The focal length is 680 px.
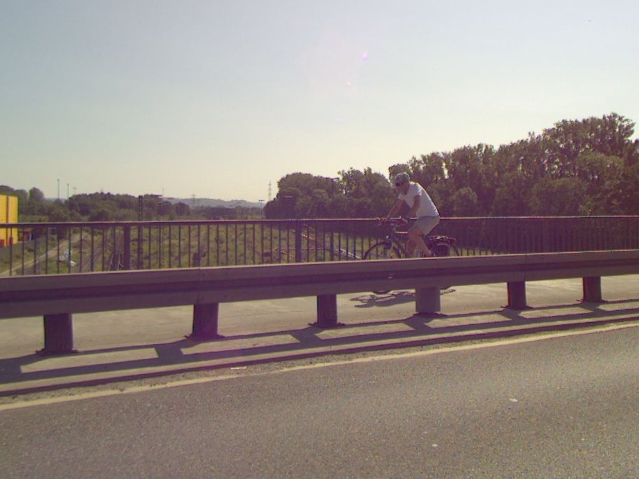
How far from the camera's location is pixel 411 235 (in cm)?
1016

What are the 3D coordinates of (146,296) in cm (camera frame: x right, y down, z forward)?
(-148, 46, 583)

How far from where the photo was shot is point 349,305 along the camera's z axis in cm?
814

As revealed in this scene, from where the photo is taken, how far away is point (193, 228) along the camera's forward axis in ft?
30.3

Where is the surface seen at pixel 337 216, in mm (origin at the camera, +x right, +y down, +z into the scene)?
(268, -335, 10260)

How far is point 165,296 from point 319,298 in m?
1.75

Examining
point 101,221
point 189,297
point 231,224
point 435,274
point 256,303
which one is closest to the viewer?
point 189,297

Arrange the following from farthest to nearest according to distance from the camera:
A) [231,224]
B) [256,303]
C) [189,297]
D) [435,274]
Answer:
[231,224], [256,303], [435,274], [189,297]

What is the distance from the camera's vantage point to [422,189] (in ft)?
32.3

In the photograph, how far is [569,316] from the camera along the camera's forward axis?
304 inches

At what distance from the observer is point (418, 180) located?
9871mm

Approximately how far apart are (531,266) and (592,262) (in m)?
1.05

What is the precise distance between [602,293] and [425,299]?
9.38 feet

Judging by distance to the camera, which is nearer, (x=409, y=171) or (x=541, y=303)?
(x=541, y=303)

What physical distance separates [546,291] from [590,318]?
60.6 inches

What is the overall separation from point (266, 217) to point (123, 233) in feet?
6.42

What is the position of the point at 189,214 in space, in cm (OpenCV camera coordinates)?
(-174, -32, 908)

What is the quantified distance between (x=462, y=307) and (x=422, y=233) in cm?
212

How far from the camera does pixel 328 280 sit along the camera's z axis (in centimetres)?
676

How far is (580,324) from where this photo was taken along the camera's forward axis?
7539 mm

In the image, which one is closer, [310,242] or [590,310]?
[590,310]

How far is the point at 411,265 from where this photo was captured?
7335 mm
